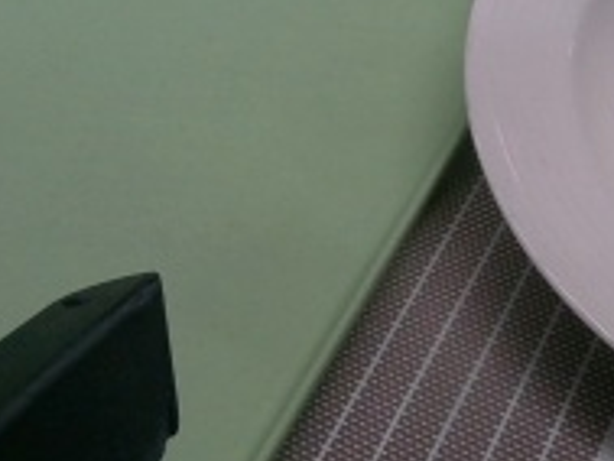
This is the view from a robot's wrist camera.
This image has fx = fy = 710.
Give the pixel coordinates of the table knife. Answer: I can't find the table knife in this picture.
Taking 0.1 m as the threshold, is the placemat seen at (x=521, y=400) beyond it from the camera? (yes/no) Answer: yes
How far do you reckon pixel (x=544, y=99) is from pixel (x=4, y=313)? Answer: distance from pixel (x=544, y=99) to pixel (x=4, y=313) is roughly 0.162 m
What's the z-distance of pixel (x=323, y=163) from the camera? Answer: The depth of pixel (x=323, y=163) is 0.222 m.
